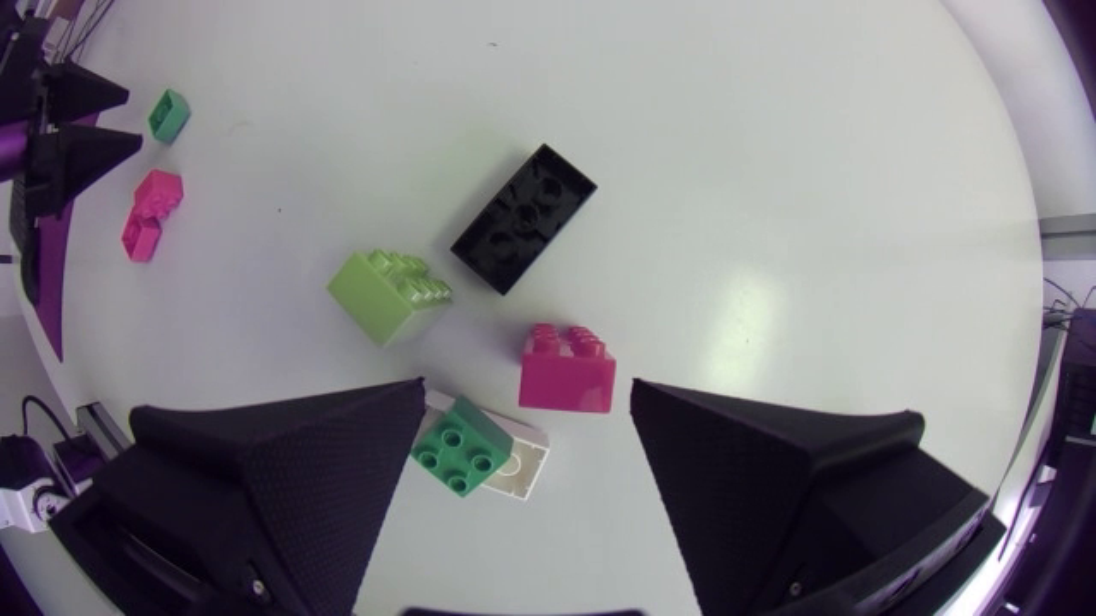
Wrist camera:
If this photo is mirrored horizontally, which side of the lime brick at [391, 295] will the red brick at [569, 368] be on, right or left?
(1) right (2) left
(2) left

Suppose a tracker confused the two and placed the lime brick at [391, 295] at the red brick at [569, 368]'s location. In the image, is its error toward the left or right?
(1) left (2) right
(2) right

